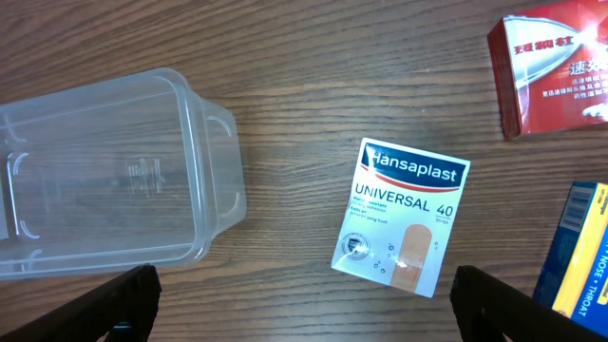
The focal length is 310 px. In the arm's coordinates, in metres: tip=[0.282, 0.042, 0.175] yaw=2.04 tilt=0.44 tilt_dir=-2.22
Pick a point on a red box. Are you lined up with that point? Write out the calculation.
Red box: pixel (547, 41)
Where the gripper would land: (344, 202)
Gap right in the picture ≈ 0.142 m
Gap up in the picture ≈ 0.121 m
Picture right, in the arm's axes = (cos(yaw), sin(yaw)) = (cos(2.04), sin(2.04)) = (-0.452, 0.892)
Picture up, in the arm's axes = (-sin(yaw), cos(yaw)) = (-0.892, -0.452)
Move = gap right · picture right + gap up · picture up = 0.142 · (-0.452, 0.892) + 0.121 · (-0.892, -0.452) = (-0.172, 0.072) m
Goal = tip + move = (0.282, 0.042) + (-0.172, 0.072) = (0.110, 0.114) m
Length of the move = √((-0.172)² + 0.072²) = 0.186 m
Lined up (within 0.02 m)? 0.186 ≥ 0.02, so no
